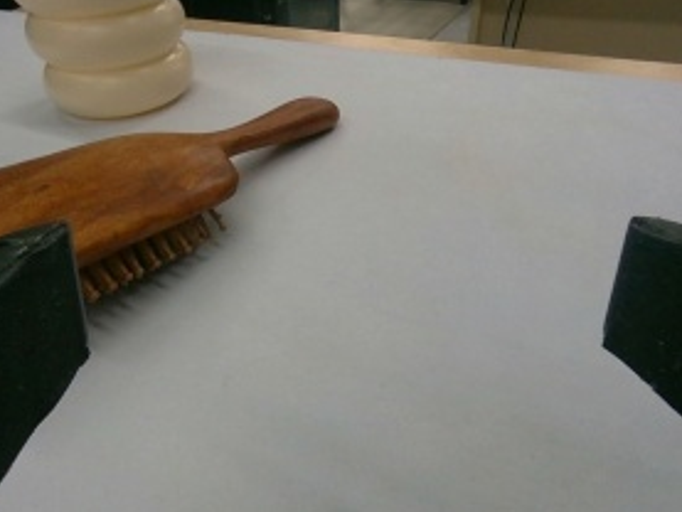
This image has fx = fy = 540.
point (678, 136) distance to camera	30.7 cm
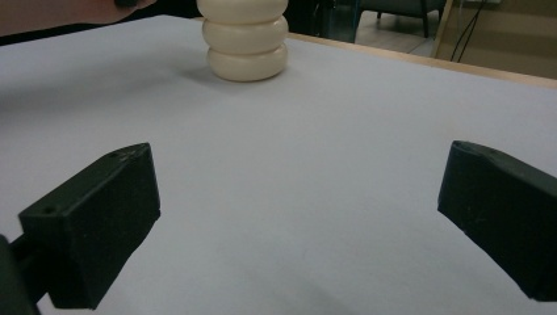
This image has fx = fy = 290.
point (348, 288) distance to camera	14.0 cm
